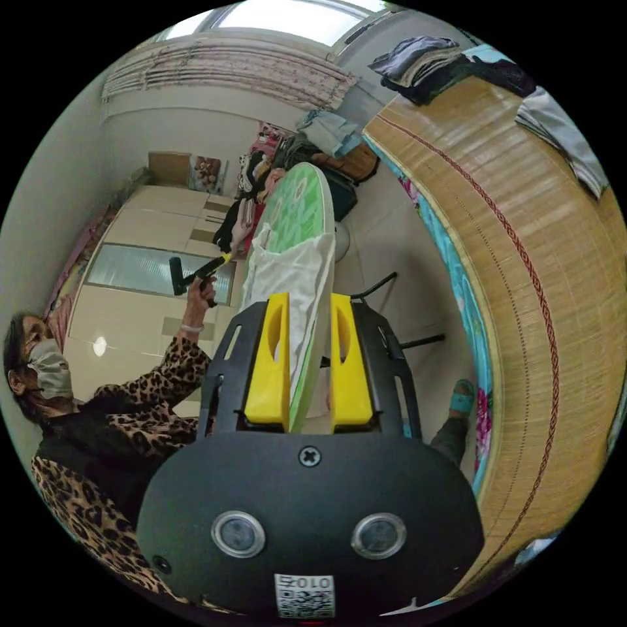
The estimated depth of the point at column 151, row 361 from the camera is 1.04 metres.
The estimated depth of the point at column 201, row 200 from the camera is 1.67 metres.
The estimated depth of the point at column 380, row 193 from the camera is 1.24 metres.
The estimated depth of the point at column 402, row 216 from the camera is 1.03 metres.
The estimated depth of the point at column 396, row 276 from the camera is 1.04 metres.
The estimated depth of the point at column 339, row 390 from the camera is 0.07 metres.
